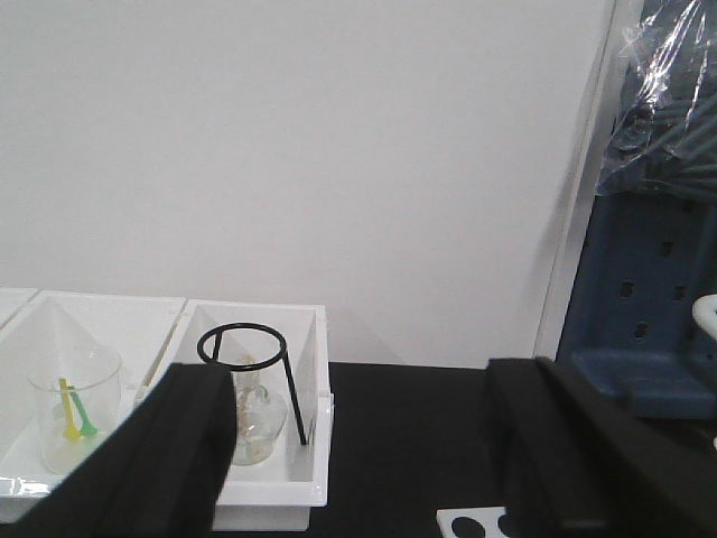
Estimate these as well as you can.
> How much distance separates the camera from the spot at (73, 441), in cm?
54.3 cm
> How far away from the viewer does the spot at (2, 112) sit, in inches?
24.1 in
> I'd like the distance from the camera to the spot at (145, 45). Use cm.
59.7 cm
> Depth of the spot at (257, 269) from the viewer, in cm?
69.6 cm
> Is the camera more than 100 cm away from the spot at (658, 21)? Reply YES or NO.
NO
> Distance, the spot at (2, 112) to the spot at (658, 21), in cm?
70.5 cm
